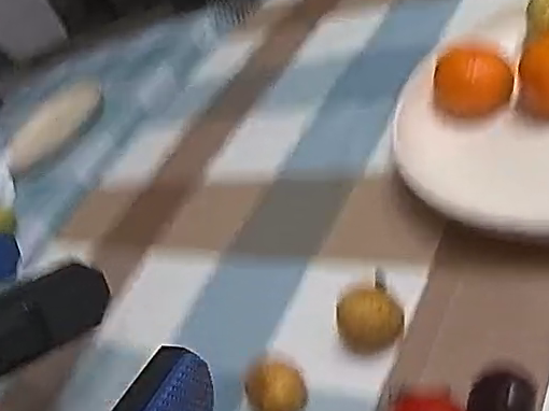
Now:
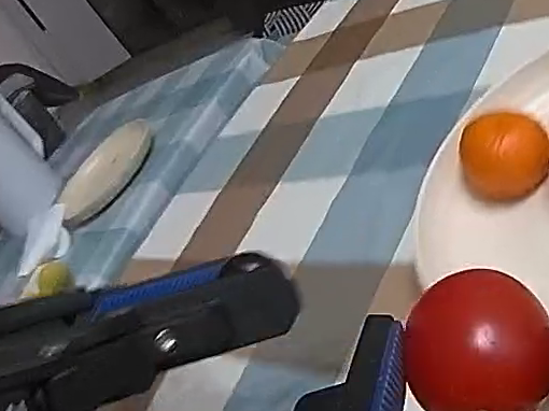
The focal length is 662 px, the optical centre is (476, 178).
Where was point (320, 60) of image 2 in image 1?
[285, 22]
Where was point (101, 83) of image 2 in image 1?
[37, 59]
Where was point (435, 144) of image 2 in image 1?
[401, 83]
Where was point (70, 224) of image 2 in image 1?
[16, 174]
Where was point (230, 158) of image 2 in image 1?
[199, 101]
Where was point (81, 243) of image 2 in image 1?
[25, 193]
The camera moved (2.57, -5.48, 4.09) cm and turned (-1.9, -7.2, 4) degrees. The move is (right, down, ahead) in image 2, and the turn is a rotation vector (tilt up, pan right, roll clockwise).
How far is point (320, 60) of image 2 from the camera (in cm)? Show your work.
Same point in image 1: (285, 22)
Lens distortion: too large to triangulate
Depth ≈ 56.5 cm
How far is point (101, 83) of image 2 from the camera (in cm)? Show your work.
Same point in image 1: (37, 59)
Lens distortion: too large to triangulate
Depth ≈ 290.9 cm
